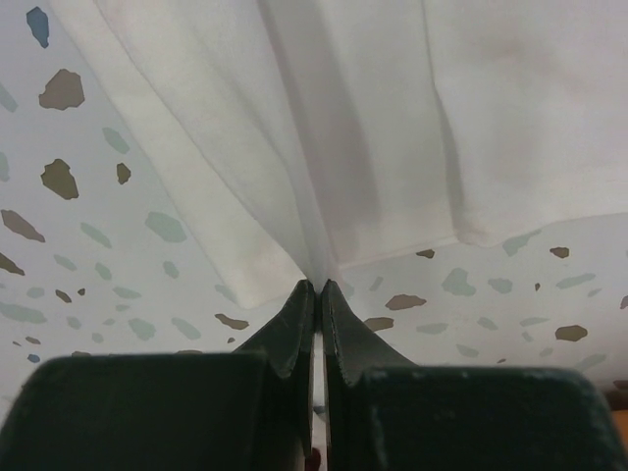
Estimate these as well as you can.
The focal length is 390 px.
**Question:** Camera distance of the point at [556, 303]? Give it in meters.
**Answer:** 0.20 m

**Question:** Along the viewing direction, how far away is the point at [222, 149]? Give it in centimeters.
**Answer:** 15 cm

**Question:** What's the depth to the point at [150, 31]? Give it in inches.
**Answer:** 5 in

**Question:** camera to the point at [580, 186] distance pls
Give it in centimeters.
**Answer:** 16 cm

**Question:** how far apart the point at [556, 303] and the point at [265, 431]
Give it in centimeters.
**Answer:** 21 cm

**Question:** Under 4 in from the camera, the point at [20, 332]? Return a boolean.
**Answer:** false

